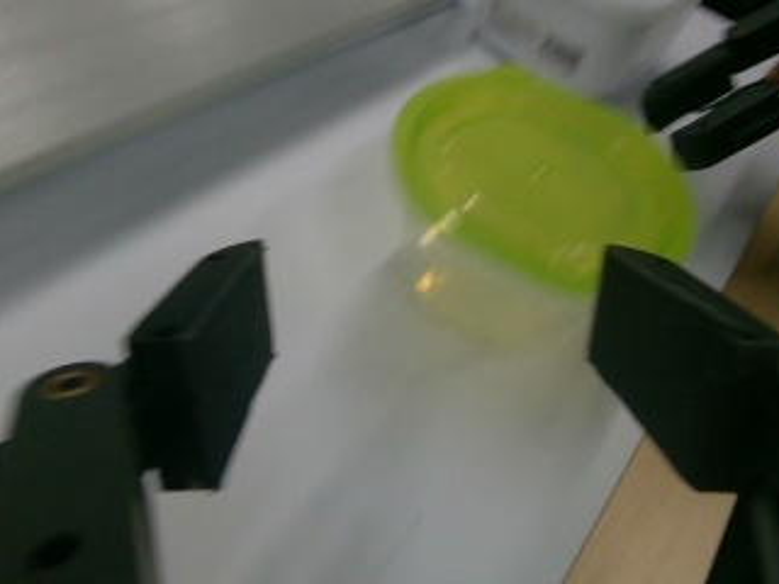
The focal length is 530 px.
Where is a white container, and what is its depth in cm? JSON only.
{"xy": [592, 42], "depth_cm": 29.5}
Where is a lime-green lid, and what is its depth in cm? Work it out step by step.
Location: (534, 135)
Endpoints: (403, 112), (686, 247)
Size in the image = sqrt((686 - 403)^2 + (247 - 112)^2) = 314 px
Physical size ≈ 10.9 cm
Distance = focal length * physical size / size in the image = 530 * 10.9 / 314 = 18.4 cm
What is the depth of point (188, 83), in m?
0.241
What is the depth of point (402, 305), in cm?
21.1
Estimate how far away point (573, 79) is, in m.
0.316
